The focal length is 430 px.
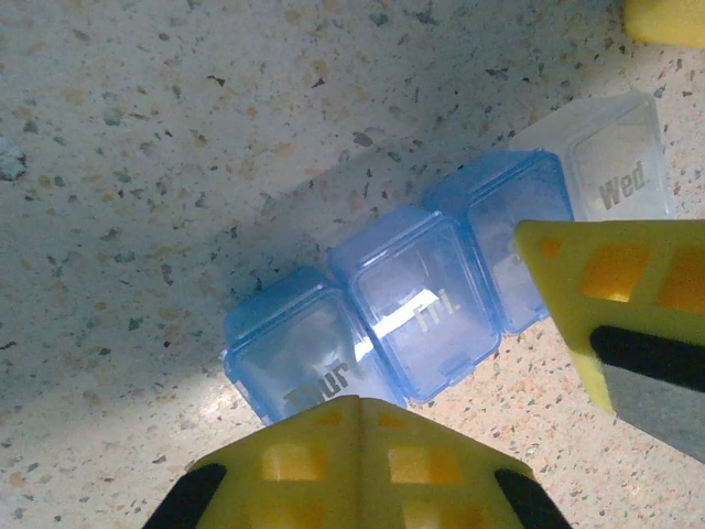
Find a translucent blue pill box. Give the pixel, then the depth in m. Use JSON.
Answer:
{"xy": [413, 314], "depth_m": 0.096}

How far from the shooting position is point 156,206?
9.1 centimetres

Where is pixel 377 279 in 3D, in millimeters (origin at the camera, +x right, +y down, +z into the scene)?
(5, 3, 92)

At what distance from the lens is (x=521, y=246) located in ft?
0.296

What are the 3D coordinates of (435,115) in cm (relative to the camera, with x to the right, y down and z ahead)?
(2.1, -3.7, 10.7)

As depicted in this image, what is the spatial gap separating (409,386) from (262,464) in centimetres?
4.3

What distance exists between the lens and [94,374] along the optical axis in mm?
96

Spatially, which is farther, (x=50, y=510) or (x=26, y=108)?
(x=50, y=510)

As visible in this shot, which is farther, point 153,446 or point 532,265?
point 153,446

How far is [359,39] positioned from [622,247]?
0.069 metres

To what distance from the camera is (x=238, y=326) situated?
92 mm

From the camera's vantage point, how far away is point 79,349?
0.308ft

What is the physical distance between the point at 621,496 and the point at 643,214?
0.468 feet

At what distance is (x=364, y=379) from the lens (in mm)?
97

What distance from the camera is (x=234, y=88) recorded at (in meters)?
0.090

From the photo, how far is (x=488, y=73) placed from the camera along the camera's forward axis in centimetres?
10.9

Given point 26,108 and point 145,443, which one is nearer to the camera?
point 26,108

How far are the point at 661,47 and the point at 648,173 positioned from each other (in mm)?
49
